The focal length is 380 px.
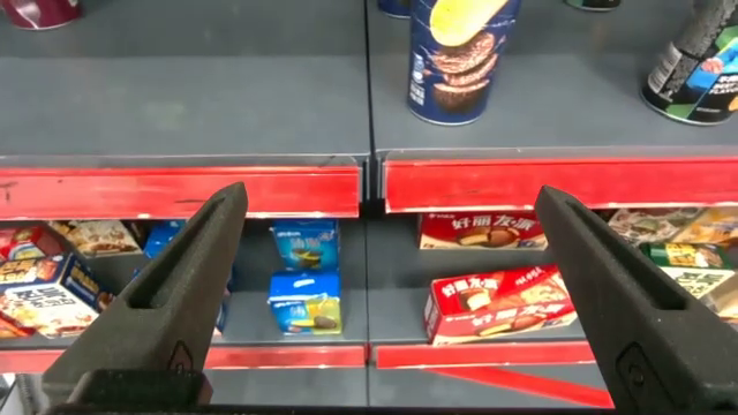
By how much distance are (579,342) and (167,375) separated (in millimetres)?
645

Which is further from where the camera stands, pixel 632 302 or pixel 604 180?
pixel 604 180

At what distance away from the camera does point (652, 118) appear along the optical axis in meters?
0.305

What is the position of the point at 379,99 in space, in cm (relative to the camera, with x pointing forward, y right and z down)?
(33.7, 1.0, -9.6)

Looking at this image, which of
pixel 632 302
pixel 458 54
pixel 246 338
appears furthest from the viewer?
pixel 246 338

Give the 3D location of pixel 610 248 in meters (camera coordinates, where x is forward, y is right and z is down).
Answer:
(0.094, 0.060, 0.010)

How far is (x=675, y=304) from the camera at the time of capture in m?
0.077

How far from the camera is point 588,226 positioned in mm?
102

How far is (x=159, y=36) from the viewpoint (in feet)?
1.278

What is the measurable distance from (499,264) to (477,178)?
1.354ft

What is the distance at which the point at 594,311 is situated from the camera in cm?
9.1

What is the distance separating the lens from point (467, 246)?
0.677 metres

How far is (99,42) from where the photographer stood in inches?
14.91

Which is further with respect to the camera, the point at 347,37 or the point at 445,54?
the point at 347,37

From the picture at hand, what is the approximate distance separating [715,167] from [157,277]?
0.375 meters

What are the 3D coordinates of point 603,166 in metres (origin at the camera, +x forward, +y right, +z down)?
(0.290, 0.181, -0.032)

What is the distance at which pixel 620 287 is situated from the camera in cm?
8.1

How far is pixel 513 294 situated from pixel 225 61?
456mm

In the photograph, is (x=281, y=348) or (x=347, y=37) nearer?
(x=347, y=37)

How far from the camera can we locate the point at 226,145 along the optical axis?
29.6 cm

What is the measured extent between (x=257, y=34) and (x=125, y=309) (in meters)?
0.393

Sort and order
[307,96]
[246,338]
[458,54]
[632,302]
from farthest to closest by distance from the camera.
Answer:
[246,338]
[307,96]
[458,54]
[632,302]

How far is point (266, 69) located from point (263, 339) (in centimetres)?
37.6
